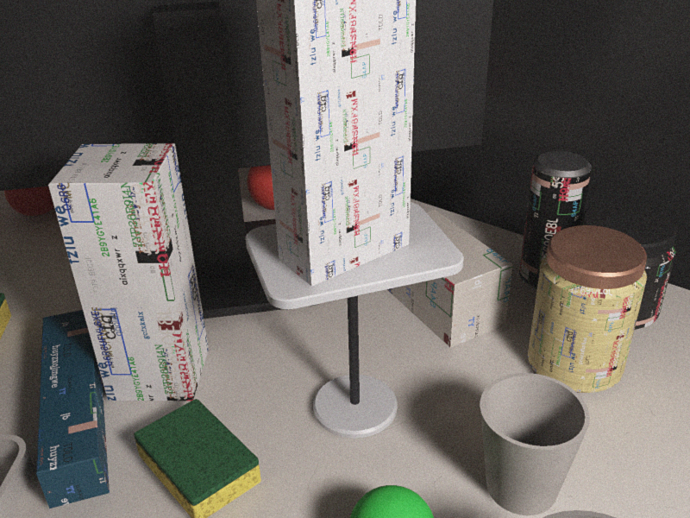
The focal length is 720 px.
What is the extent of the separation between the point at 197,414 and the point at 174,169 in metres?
0.191

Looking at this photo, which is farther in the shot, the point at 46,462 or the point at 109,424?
the point at 109,424

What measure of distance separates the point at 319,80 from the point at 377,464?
0.973 ft

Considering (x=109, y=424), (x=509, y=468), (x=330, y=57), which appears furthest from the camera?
(x=109, y=424)

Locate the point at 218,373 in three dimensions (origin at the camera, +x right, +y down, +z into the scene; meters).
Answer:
(-0.112, 0.101, 0.639)

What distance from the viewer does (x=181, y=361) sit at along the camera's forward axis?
23.08 inches

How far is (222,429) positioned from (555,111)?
57.3 cm

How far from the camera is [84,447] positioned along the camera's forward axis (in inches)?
20.41

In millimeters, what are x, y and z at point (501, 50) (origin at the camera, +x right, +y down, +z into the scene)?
(193, -257, 889)

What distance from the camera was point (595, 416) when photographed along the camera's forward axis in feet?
1.918

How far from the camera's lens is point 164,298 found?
552 mm

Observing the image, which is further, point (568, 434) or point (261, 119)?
point (261, 119)

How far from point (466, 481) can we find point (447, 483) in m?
0.014

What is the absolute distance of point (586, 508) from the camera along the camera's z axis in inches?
20.11

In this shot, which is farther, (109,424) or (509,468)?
(109,424)

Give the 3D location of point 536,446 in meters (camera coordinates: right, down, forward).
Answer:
(0.122, 0.119, 0.457)

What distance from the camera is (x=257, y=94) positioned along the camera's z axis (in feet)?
2.221

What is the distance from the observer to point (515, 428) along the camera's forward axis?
53.2cm

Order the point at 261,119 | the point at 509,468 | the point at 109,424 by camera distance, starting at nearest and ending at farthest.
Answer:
the point at 509,468 < the point at 109,424 < the point at 261,119

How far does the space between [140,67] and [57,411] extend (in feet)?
1.000

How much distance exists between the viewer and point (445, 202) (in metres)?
1.050

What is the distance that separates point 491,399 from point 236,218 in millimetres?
325

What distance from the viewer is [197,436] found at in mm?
543
